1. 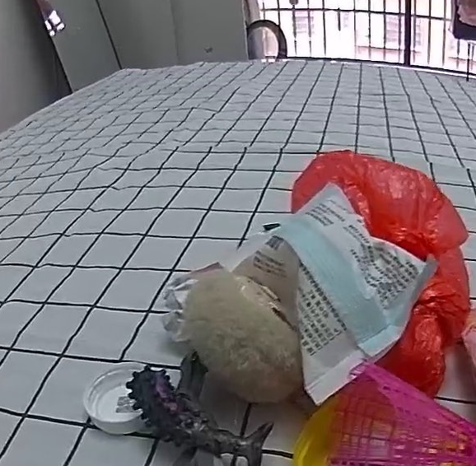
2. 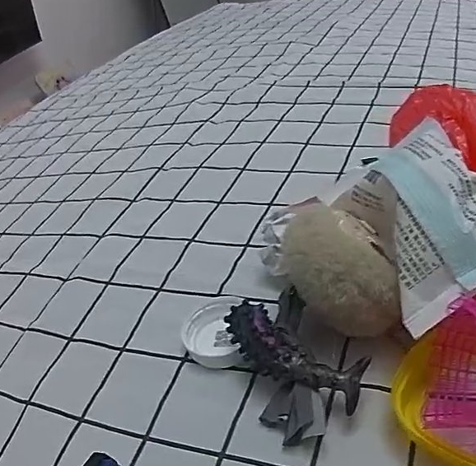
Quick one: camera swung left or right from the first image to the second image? Left.
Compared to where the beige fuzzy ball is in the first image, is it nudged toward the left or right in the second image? Right.
